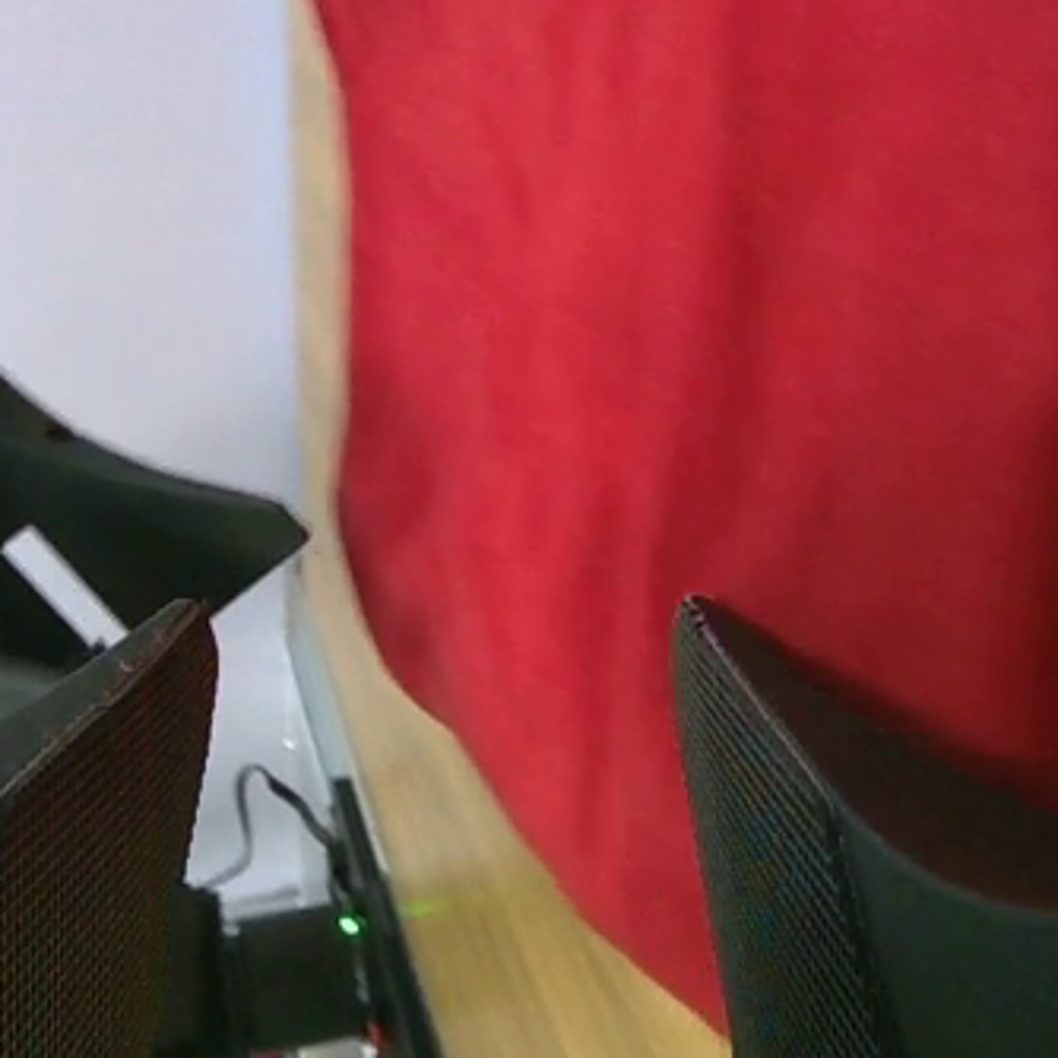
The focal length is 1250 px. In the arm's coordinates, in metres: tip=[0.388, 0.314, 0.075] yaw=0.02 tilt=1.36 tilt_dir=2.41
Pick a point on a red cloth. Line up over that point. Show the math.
Red cloth: at (898, 232)
Spot straight below the gripper: (679, 601)
Offset right in the image ≈ 0.041 m
Offset up in the image ≈ 0.044 m
Image right, in the arm's axes = (cos(yaw), sin(yaw)) = (cos(0.02), sin(0.02)) = (1.000, 0.020)
Image up, in the arm's axes = (-sin(yaw), cos(yaw)) = (-0.020, 1.000)
Move = offset right × image right + offset up × image up = 0.041 × (1.000, 0.020) + 0.044 × (-0.020, 1.000) = (0.040, 0.045) m
Goal = tip + move = (0.388, 0.314) + (0.040, 0.045) = (0.428, 0.359) m
Length of the move = √(0.040² + 0.045²) = 0.060 m
Lined up before the move (within 0.02 m)? 0.060 ≥ 0.02, so no
